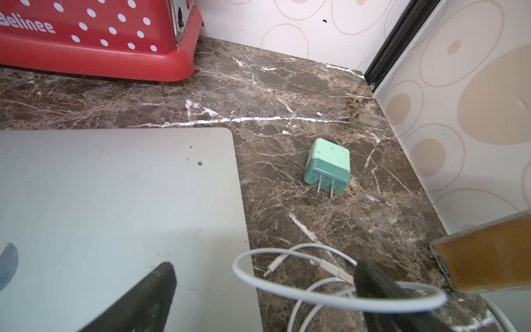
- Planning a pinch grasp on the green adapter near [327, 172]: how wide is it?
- 44 millimeters
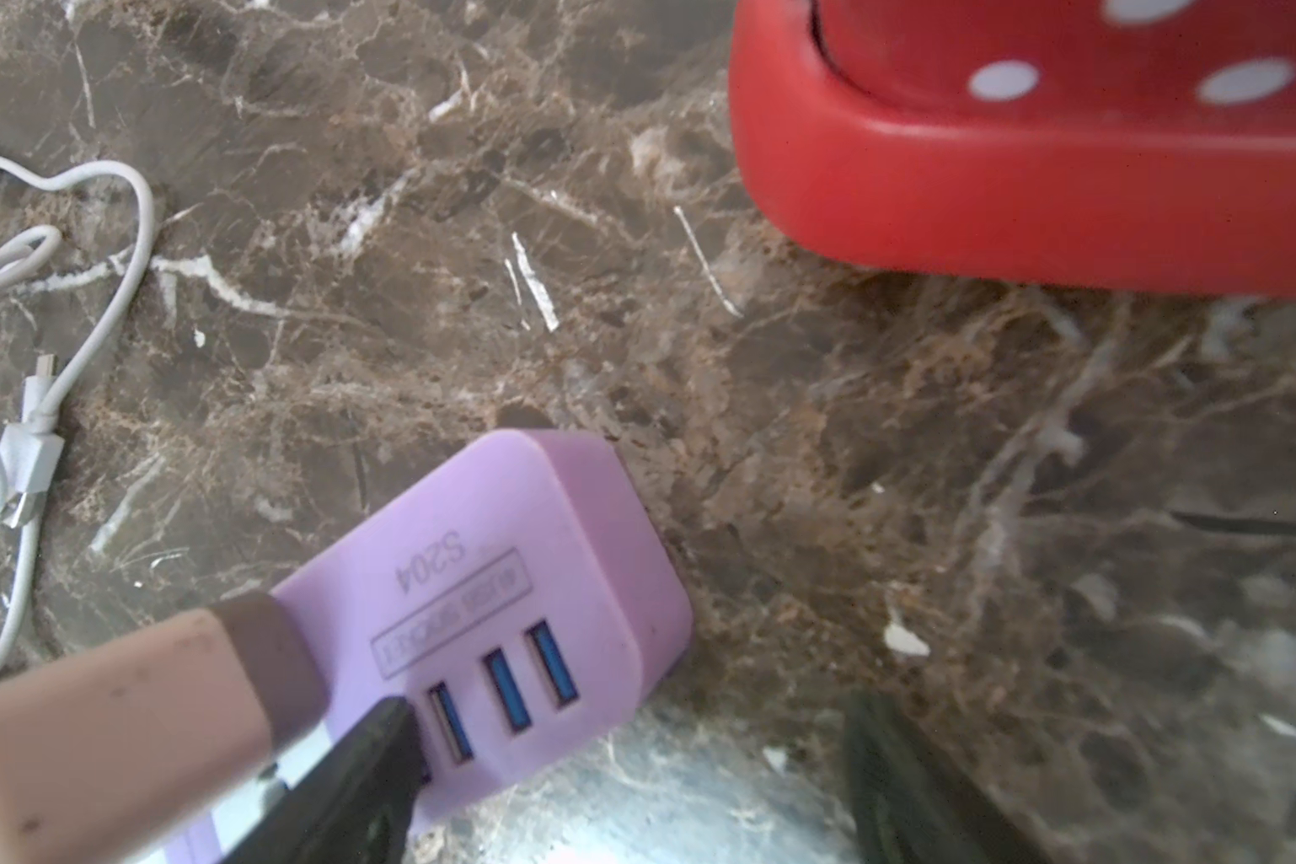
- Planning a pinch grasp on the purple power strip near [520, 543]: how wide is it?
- 66 millimeters
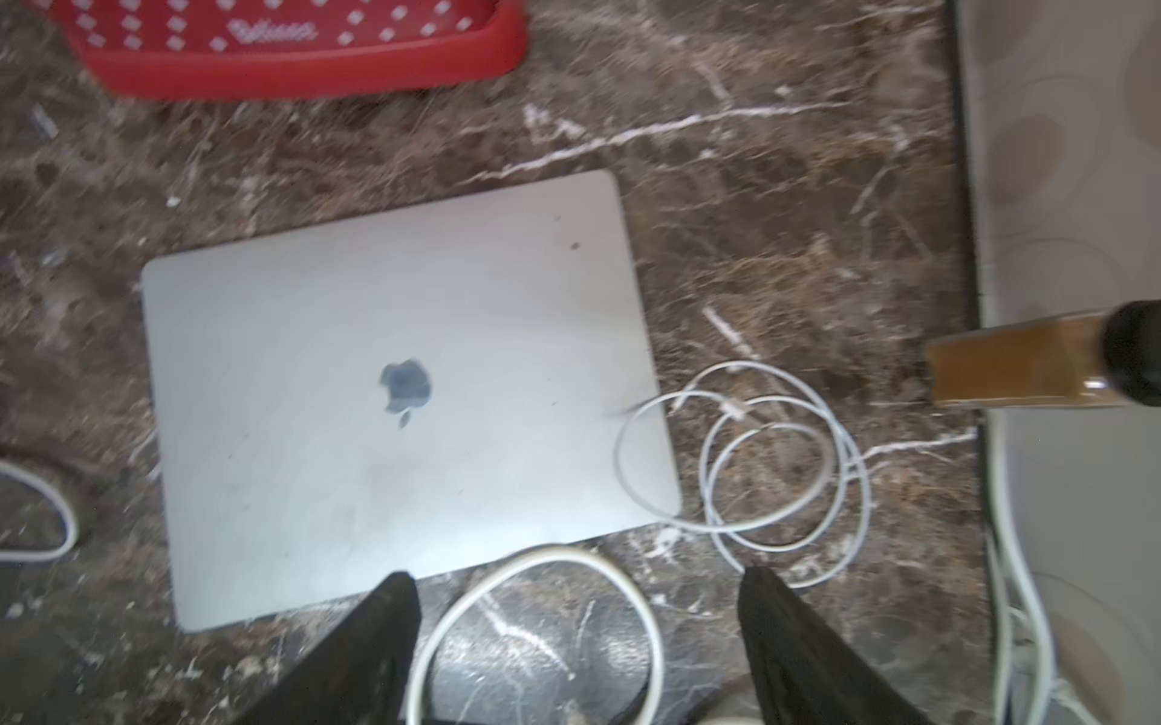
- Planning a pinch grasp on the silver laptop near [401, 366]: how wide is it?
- 210 millimeters
